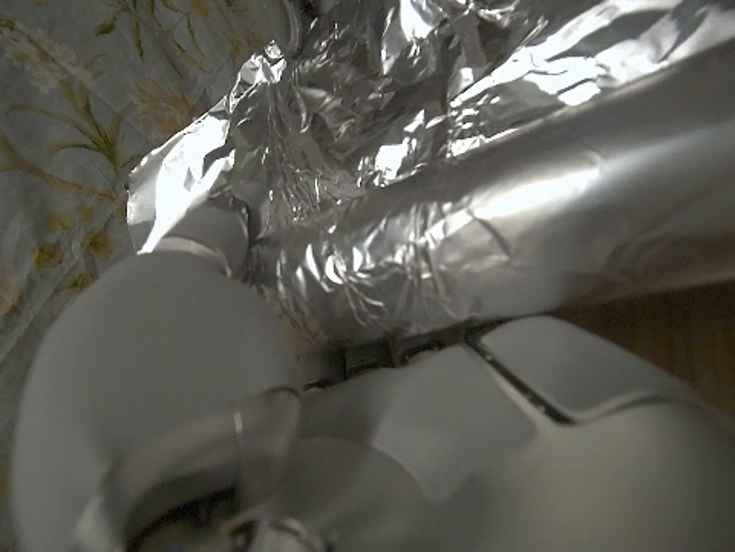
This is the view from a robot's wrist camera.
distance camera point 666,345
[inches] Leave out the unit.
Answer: 5.3
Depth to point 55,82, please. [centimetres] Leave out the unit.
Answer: 36.9
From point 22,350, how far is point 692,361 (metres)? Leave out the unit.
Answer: 0.497
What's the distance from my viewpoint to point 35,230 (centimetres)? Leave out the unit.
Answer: 32.7
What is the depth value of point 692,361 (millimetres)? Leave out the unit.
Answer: 128
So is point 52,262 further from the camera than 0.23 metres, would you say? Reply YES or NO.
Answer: YES
